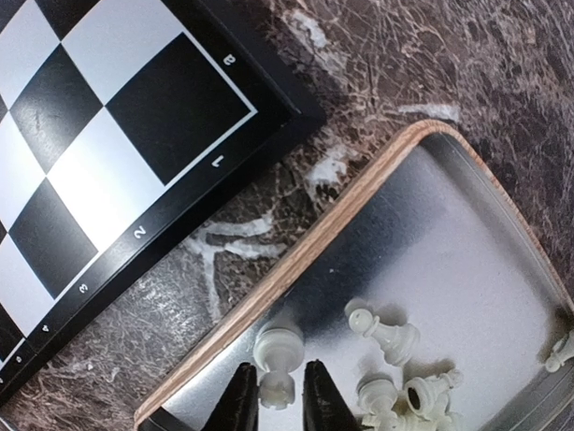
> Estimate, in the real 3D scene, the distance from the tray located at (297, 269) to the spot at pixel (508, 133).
approximately 91 millimeters
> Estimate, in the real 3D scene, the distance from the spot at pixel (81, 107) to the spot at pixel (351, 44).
approximately 87 millimeters
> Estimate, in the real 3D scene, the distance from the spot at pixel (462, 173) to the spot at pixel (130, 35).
approximately 114 millimeters
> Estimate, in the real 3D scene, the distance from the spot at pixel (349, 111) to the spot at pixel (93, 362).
approximately 145 millimeters
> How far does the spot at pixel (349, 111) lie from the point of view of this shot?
approximately 96 millimeters
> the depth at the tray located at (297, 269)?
approximately 90 millimeters
